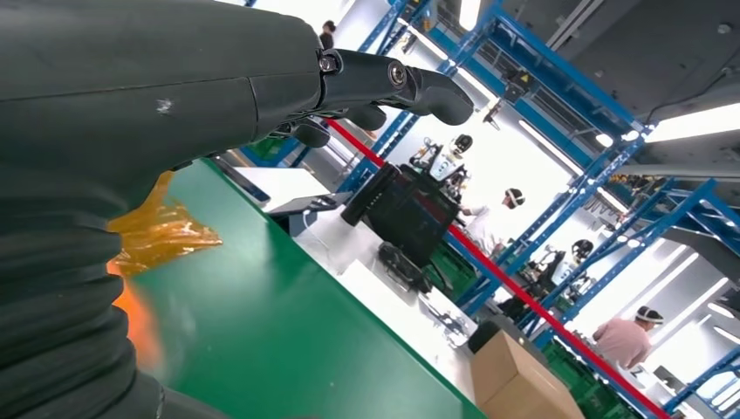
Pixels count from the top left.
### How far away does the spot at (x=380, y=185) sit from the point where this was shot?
116.2 cm or so.

